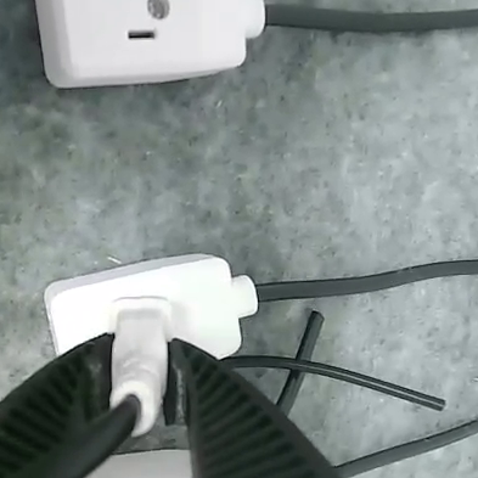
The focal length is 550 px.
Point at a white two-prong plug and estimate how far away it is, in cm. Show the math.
Location: (140, 331)
Endpoints: (112, 363), (166, 369)
Apparent span = √((166 - 112)² + (369 - 363)²) = 54 px
Actual span ≈ 1.1 cm
Depth = focal length · actual span / apparent span = 550 · 1.1 / 54 = 11.2 cm
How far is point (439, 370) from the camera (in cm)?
19.3
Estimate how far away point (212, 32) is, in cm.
12.8
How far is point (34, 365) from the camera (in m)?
0.149
